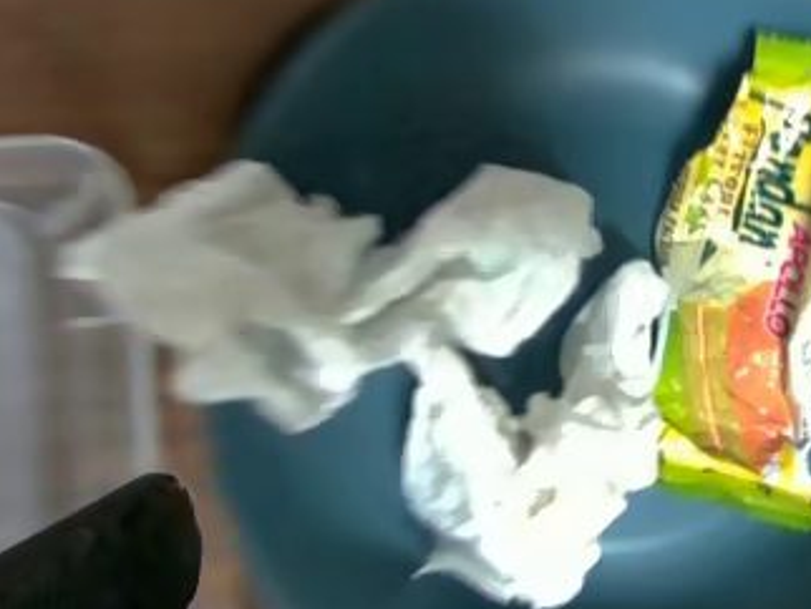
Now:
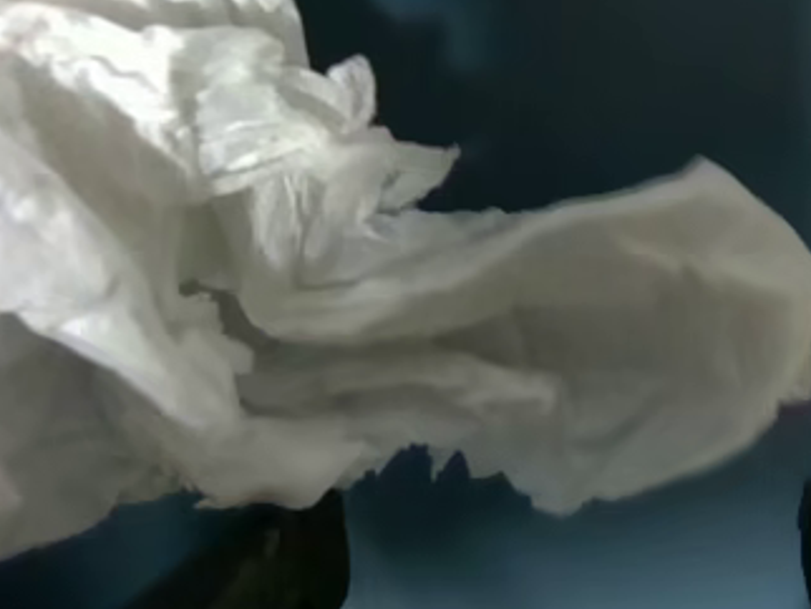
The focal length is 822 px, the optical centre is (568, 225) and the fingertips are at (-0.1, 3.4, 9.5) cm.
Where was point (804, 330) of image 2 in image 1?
[580, 222]
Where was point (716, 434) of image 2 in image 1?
[559, 286]
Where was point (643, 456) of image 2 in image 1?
[532, 310]
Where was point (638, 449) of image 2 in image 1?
[528, 307]
